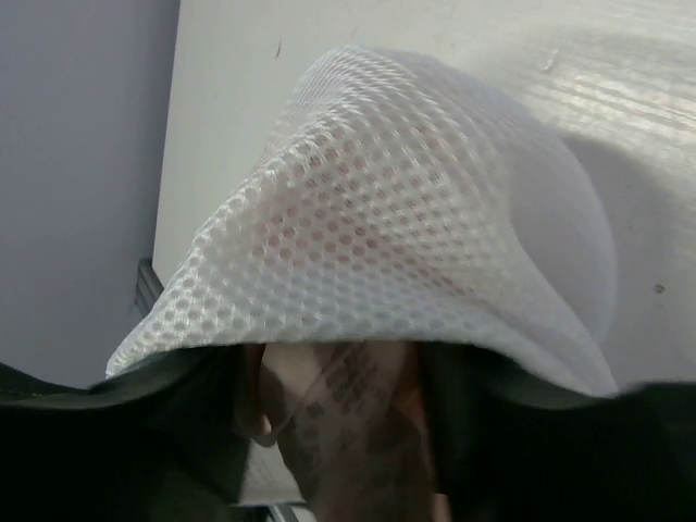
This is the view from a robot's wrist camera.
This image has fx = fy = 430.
| left or right the fabric @ (409, 207) | right |
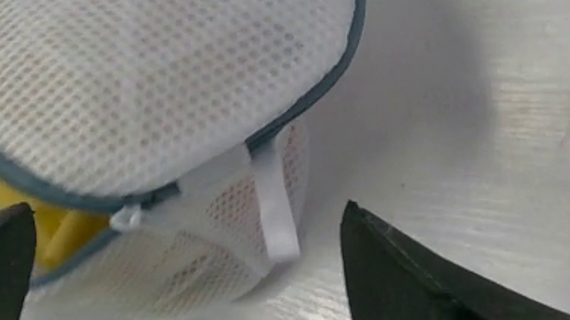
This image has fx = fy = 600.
| left or right the laundry bag @ (114, 70) | left |
